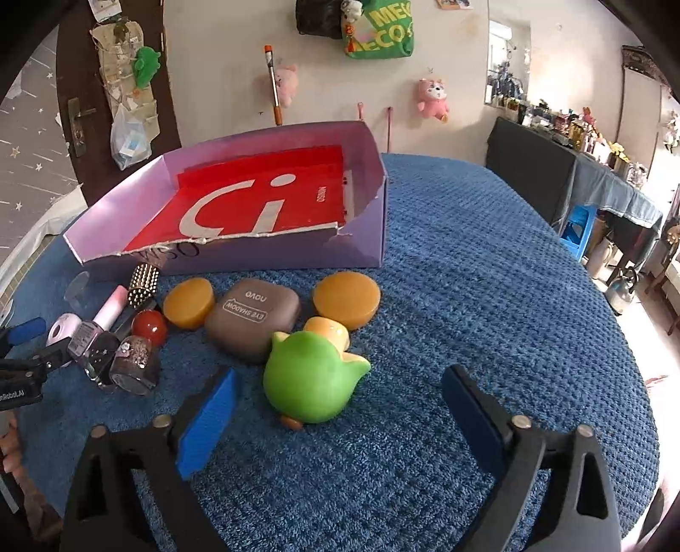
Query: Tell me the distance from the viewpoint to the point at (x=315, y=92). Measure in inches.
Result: 39 in
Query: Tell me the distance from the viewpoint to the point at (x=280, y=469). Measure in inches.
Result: 4 in
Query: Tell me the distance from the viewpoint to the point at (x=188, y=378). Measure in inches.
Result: 5 in
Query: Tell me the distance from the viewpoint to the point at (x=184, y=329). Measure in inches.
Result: 6 in
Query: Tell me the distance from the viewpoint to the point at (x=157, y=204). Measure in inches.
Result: 12 in
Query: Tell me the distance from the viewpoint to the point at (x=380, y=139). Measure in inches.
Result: 47 in
